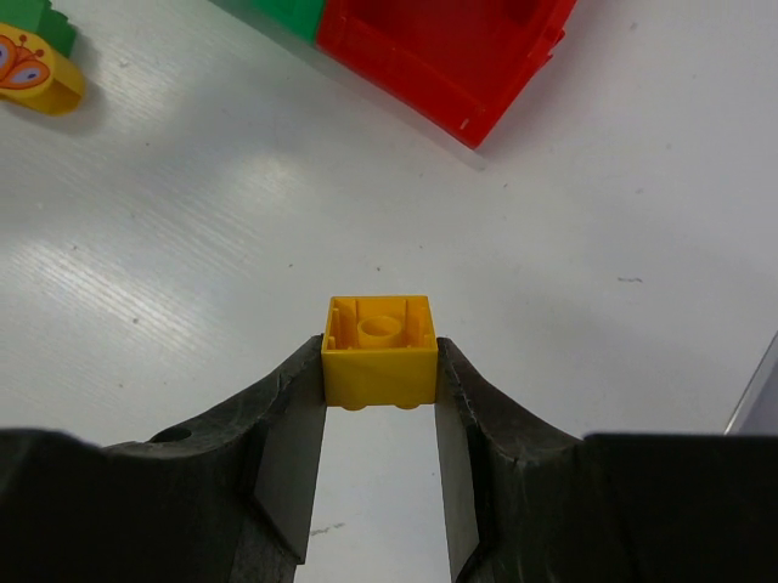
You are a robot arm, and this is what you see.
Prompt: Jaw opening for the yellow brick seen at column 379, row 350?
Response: 32mm

